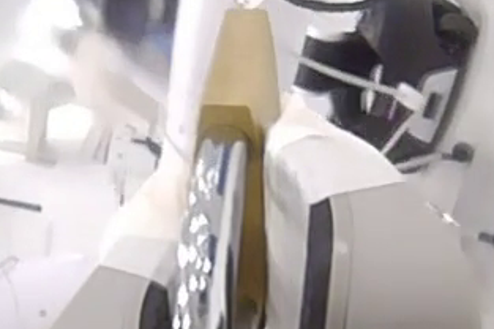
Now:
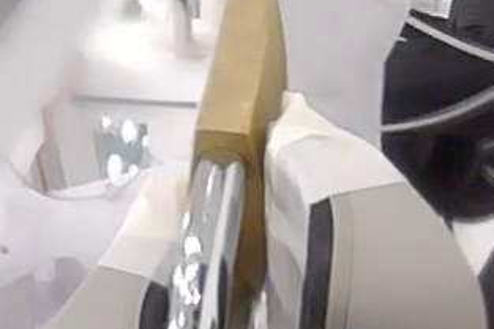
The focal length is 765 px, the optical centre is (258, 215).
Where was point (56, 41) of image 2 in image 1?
out of view
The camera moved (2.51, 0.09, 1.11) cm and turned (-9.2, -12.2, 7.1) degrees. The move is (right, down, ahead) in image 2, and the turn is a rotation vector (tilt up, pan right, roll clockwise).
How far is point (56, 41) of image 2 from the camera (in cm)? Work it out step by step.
Same point in image 1: out of view, so can't triangulate
Estimated depth ≈ 531.3 cm
